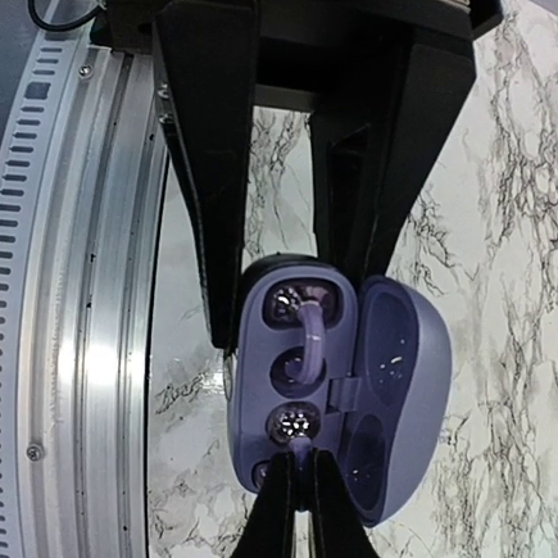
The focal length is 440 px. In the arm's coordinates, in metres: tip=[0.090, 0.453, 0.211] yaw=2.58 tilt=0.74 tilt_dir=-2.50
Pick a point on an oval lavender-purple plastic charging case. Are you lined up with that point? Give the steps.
Oval lavender-purple plastic charging case: pixel (381, 394)
Going straight down, the gripper lands at: (207, 392)
Offset right in the picture: about 0.014 m
Offset up in the picture: about 0.018 m
Picture right, in the arm's axes = (cos(yaw), sin(yaw)) = (cos(2.58), sin(2.58)) = (-0.846, 0.533)
Picture up, in the arm's axes = (-sin(yaw), cos(yaw)) = (-0.533, -0.846)
Move = offset right * picture right + offset up * picture up = 0.014 * (-0.846, 0.533) + 0.018 * (-0.533, -0.846) = (-0.021, -0.008) m
Target = tip + move = (0.090, 0.453) + (-0.021, -0.008) = (0.069, 0.445) m
Distance to move = sqrt((-0.021)^2 + (-0.008)^2) = 0.022 m
Lined up (within 0.02 m)? 0.022 >= 0.02, so no
